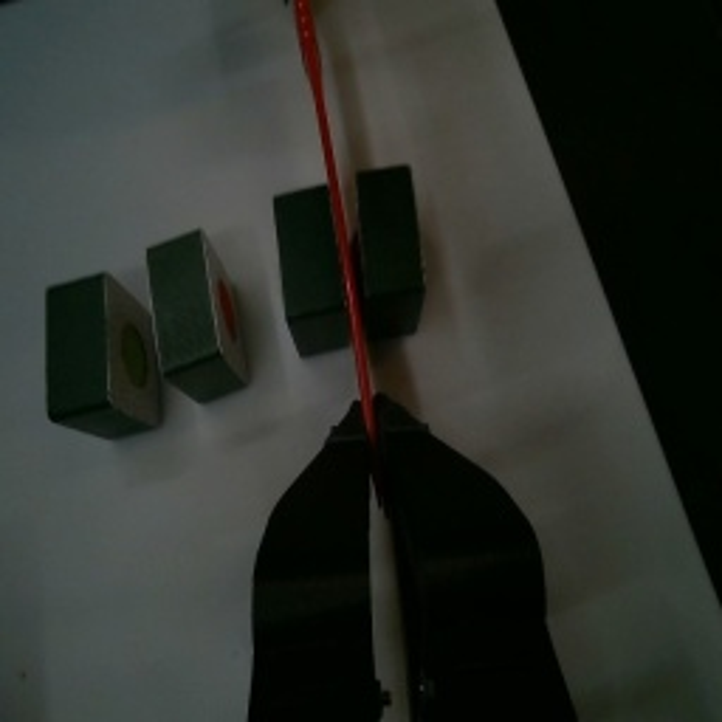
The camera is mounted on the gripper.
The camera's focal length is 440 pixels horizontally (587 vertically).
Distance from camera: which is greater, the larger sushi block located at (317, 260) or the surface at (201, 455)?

the surface at (201, 455)

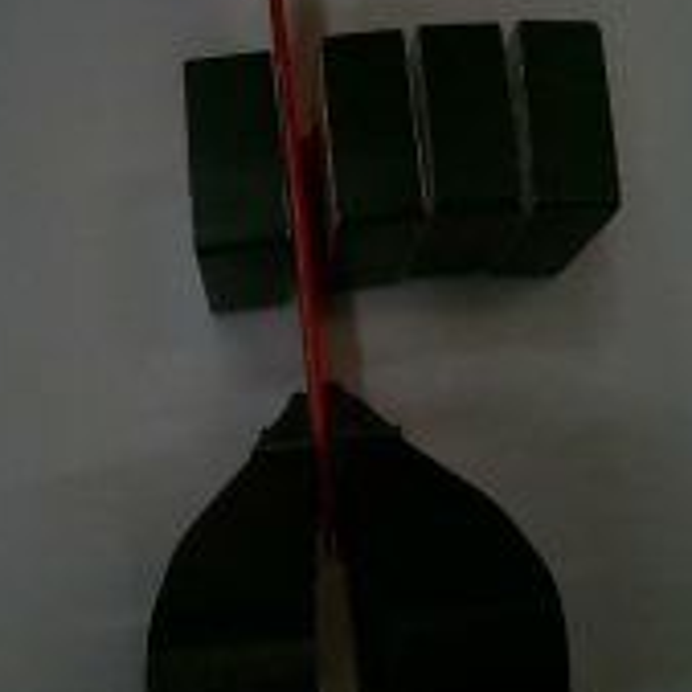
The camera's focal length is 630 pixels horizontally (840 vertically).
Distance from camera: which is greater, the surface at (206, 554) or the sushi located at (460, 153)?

the sushi located at (460, 153)

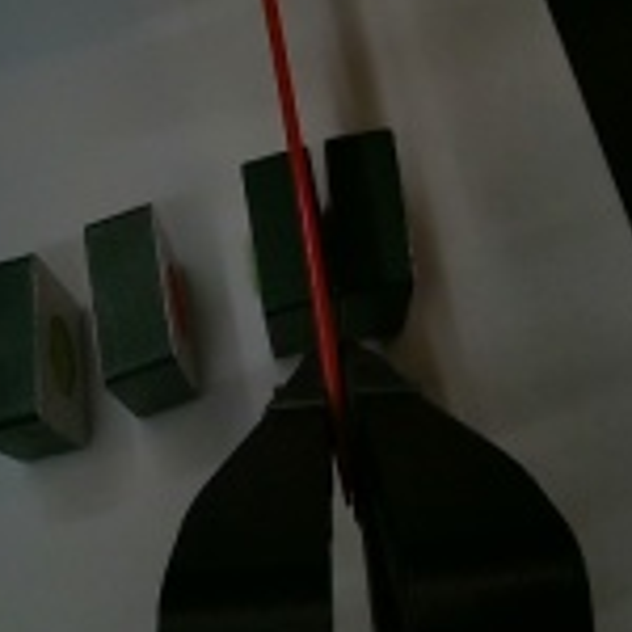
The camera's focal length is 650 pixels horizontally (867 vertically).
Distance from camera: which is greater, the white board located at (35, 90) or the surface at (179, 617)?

the white board located at (35, 90)

